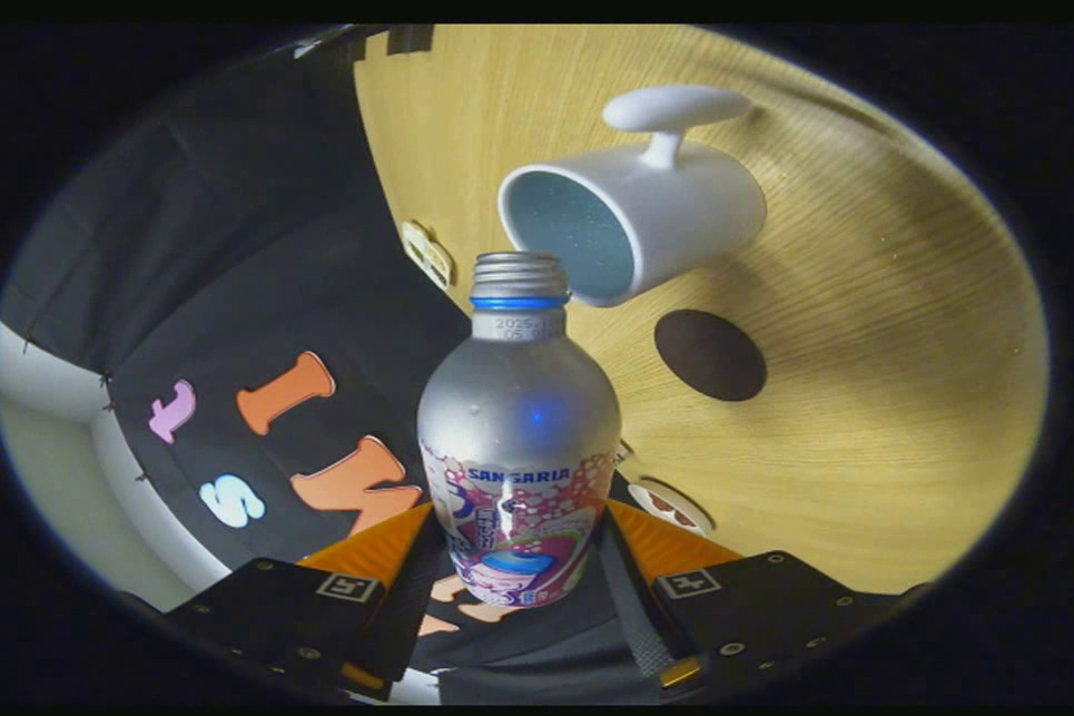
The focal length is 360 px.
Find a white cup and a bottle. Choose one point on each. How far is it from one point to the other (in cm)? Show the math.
White cup: pixel (634, 207), depth ~ 8.5 cm
Bottle: pixel (521, 419), depth ~ 9.3 cm
Difference across the image ~ 7.2 cm
Depth difference = 9.3 - 8.5 = 0.8 cm
Total distance = sqrt(difference across the image**2 + depth difference**2) = sqrt(7.2**2 + 0.8**2) = 7.2 cm
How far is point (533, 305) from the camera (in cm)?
9.7
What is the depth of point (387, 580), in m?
0.082
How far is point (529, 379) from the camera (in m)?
0.096
